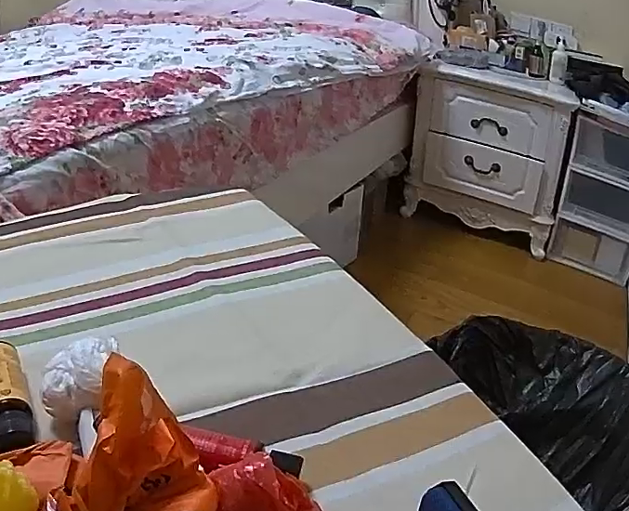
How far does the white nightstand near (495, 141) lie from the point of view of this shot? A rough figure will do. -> 1782mm
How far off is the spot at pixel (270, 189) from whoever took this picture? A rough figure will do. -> 1176mm
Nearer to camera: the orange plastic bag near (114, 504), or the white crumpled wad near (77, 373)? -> The orange plastic bag
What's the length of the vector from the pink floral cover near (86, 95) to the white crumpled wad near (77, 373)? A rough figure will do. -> 699mm
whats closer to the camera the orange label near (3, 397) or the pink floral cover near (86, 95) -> The orange label
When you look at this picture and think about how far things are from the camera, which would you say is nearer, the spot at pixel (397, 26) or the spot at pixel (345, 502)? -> The spot at pixel (345, 502)
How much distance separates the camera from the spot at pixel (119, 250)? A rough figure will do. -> 401mm
